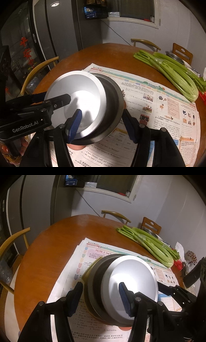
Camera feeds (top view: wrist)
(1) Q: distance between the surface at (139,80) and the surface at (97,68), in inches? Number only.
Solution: 6.8
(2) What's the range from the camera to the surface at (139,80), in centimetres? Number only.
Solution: 25.9
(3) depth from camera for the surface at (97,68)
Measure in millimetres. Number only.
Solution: 320
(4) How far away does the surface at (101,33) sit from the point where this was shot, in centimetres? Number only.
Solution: 109.8
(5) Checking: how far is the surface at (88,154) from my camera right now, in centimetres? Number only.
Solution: 12.0
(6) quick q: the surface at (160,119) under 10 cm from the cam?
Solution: No
